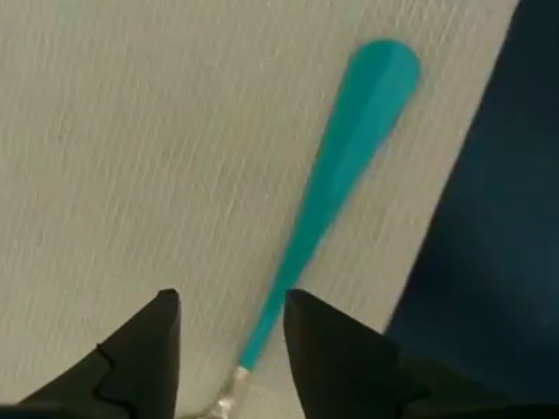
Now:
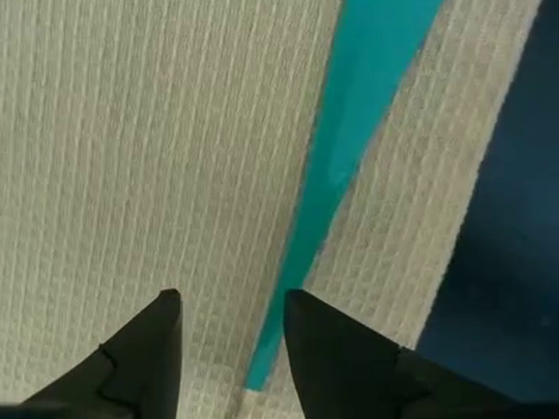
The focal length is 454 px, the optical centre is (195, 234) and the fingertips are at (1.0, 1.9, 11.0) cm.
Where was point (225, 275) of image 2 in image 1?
[228, 272]
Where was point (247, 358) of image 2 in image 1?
[241, 340]
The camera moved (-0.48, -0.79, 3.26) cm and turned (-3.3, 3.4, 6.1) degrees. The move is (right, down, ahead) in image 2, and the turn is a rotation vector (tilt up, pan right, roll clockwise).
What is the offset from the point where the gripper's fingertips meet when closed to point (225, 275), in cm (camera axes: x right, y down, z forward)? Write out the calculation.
Same point in image 1: (228, 272)
Lens distortion: small
Corrected for the turn = (228, 272) rotated by (3.3, -3.4, -6.1) degrees = (203, 243)
Parallax in y = 243 - 275 = -32 px
Pixels from centre = 243 - 234 = 9 px
Depth = (focal length * move down - pixels from centre * move ahead) / parallax = (454 * (-0.79) - 9 * 3.26) / (-32) = (-358.66 - 29.34) / (-32) = -388 / (-32) = 12.1 cm
Right of the camera = (x - centre x) * depth / focal length = (225 - 195) * 12.1 / 454 = 0.8 cm
Down from the camera = (y - centre y) * depth / focal length = (275 - 234) * 12.1 / 454 = 1.1 cm
From the fingertips = (right, down, depth) - fingertips = (0.8, 1.1, 12.1) - (1.0, 1.9, 11.0) = (-0.2, -0.8, 1.1) cm
If I closed now, would that point be between the fingertips? maybe
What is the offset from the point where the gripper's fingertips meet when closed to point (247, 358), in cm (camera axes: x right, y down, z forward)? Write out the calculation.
Same point in image 1: (241, 340)
Lens distortion: small
Corrected for the turn = (241, 340) rotated by (3.3, -3.4, -6.1) degrees = (223, 308)
Parallax in y = 308 - 358 = -50 px
Pixels from centre = 308 - 234 = 74 px
Depth = (focal length * move down - pixels from centre * move ahead) / parallax = (454 * (-0.79) - 74 * 3.26) / (-50) = (-358.66 - 241.24) / (-50) = -599.9 / (-50) = 12.0 cm
Right of the camera = (x - centre x) * depth / focal length = (247 - 195) * 12.0 / 454 = 1.4 cm
Down from the camera = (y - centre y) * depth / focal length = (358 - 234) * 12.0 / 454 = 3.3 cm
From the fingertips = (right, down, depth) - fingertips = (1.4, 3.3, 12.0) - (1.0, 1.9, 11.0) = (0.4, 1.4, 1.0) cm
If I closed now, would that point be between the fingertips? maybe
